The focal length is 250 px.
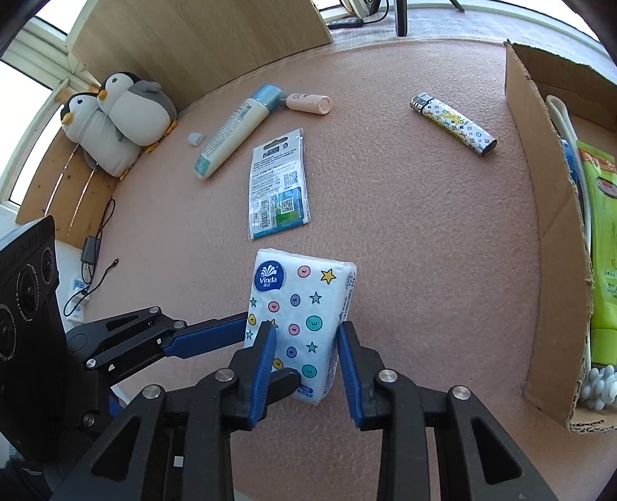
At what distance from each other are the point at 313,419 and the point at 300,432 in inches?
0.64

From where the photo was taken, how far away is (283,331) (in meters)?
0.12

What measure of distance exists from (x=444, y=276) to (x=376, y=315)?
5.0cm

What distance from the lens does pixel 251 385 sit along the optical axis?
0.07m

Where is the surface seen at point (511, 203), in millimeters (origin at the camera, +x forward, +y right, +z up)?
(127, 140, 35)

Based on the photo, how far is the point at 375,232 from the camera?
167mm

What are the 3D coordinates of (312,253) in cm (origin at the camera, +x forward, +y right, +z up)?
(18.3, 0.3, -0.2)

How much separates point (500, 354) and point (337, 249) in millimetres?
133

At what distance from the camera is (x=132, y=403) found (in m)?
0.05

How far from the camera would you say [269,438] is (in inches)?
5.79

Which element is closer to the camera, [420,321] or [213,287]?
[420,321]

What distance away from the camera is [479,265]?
5.03 inches

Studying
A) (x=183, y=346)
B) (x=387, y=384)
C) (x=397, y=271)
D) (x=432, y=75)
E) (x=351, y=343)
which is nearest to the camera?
(x=387, y=384)

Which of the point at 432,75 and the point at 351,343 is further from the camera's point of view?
the point at 432,75

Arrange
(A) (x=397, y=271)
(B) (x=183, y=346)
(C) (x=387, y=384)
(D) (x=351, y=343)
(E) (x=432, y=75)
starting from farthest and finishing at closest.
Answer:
(E) (x=432, y=75) → (A) (x=397, y=271) → (B) (x=183, y=346) → (D) (x=351, y=343) → (C) (x=387, y=384)

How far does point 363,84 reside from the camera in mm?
222

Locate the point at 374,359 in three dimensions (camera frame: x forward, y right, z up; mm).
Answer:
(89, 26, -43)

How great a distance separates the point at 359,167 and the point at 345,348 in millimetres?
145

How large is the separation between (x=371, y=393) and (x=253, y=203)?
0.19 metres

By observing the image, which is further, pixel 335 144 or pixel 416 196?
pixel 335 144

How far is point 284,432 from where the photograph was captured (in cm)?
14.5

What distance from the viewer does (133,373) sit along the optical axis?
10.3 cm

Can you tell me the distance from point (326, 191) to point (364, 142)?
0.185 ft
